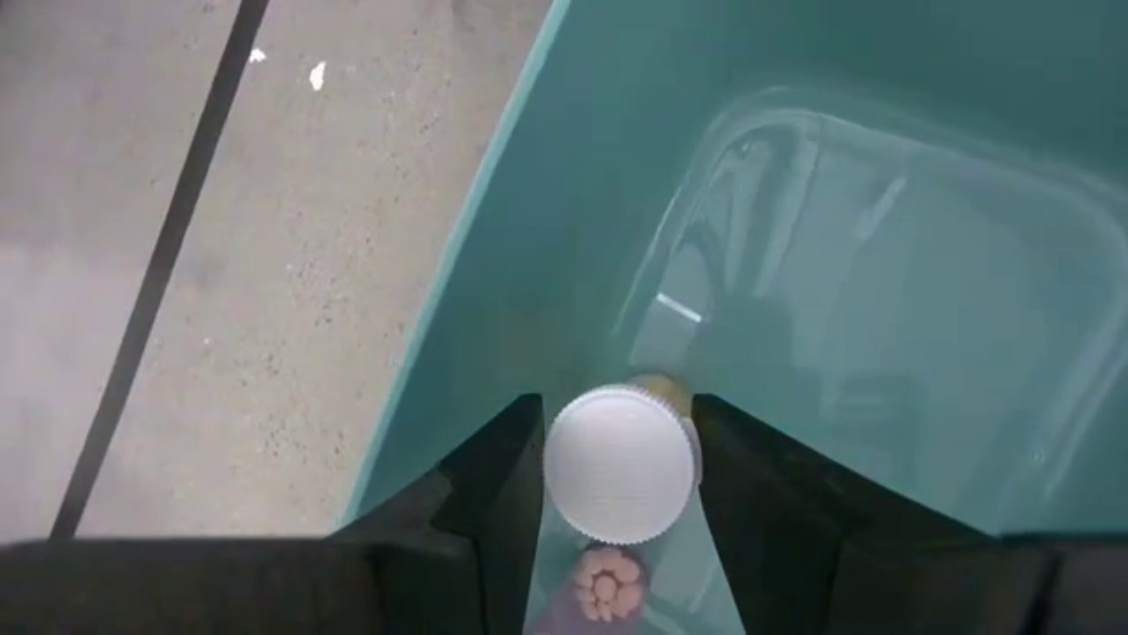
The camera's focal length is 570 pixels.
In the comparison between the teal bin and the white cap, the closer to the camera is the white cap.
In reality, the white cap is 2.5 cm wide.
